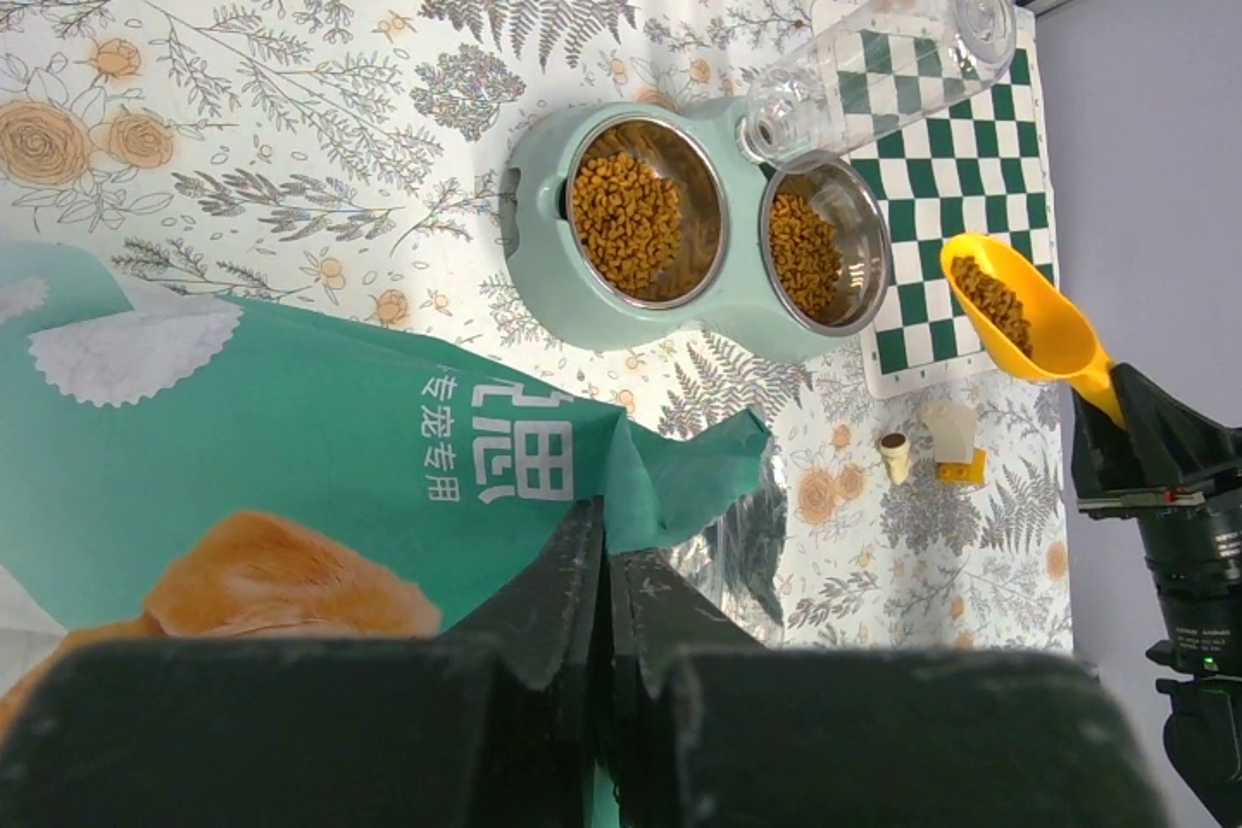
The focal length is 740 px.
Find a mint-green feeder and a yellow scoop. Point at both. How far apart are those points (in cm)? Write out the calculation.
Mint-green feeder: at (721, 271), depth ≈ 48.4 cm
Yellow scoop: at (1072, 361), depth ≈ 46.8 cm
Gap in the image plane ≈ 22.9 cm
Depth gap = 48.4 - 46.8 = 1.6 cm
Straight-line distance = √(gap in the image plane² + depth gap²) = √(22.9² + 1.6²) = 23.0 cm
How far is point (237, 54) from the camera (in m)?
0.386
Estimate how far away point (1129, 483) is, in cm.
48.7
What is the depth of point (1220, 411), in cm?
70.2
